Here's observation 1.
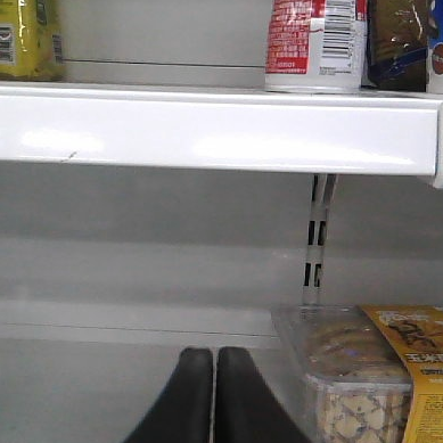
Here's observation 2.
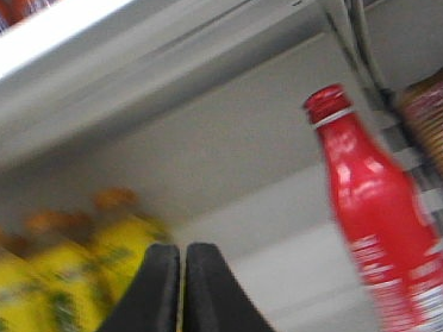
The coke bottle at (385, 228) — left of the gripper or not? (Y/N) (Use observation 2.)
N
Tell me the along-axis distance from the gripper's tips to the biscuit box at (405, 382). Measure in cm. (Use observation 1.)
Roughly 24.5 cm
